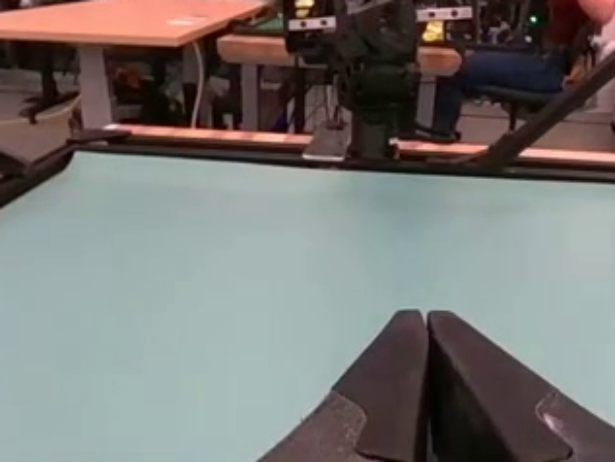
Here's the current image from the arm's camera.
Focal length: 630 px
distance the spot at pixel (258,455) to the spot at pixel (408,30) (centimeters) = 39.6
depth reading for the spot at pixel (258,455) (centimeters) = 34.6
the spot at pixel (408,30) observed depth (centimeters) = 56.7
closer: the spot at pixel (323,216) or the spot at pixel (317,358) = spot at pixel (317,358)
distance from the spot at pixel (319,148) to the spot at pixel (103,276) (centimeters) = 36.7
